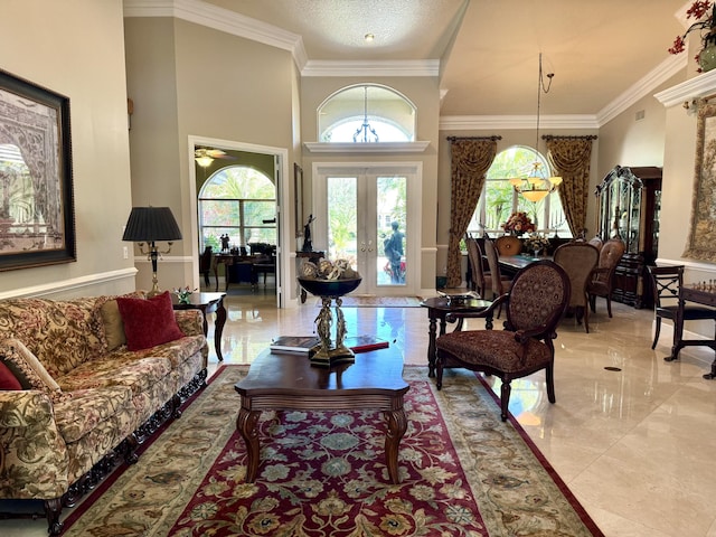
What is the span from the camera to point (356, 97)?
9250 millimetres

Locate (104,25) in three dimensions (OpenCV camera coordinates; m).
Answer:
(-2.22, -2.13, 4.00)

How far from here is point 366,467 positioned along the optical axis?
2.54 meters

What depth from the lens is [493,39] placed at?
267 inches

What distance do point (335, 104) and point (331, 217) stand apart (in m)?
2.58

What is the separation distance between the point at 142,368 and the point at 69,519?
871mm

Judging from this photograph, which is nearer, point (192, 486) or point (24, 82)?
point (192, 486)

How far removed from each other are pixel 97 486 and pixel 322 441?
1226 mm

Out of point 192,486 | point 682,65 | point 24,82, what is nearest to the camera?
point 192,486

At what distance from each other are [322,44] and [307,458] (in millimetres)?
6375

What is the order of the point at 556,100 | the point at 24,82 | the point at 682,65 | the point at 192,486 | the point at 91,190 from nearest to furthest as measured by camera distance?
the point at 192,486 < the point at 24,82 < the point at 91,190 < the point at 682,65 < the point at 556,100

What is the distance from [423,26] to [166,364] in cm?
588

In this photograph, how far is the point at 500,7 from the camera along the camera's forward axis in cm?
603

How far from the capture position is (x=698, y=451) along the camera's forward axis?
108 inches

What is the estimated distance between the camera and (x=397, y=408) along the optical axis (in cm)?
237

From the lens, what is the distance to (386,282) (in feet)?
27.8

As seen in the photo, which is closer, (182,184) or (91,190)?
(91,190)

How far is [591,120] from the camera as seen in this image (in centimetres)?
926

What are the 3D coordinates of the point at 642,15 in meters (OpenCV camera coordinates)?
(3.80, -3.38, 6.09)

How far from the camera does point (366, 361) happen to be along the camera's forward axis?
280 centimetres

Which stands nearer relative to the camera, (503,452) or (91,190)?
(503,452)

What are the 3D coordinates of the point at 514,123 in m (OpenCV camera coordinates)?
(3.18, -2.95, 9.30)

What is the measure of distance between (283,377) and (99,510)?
1041 mm
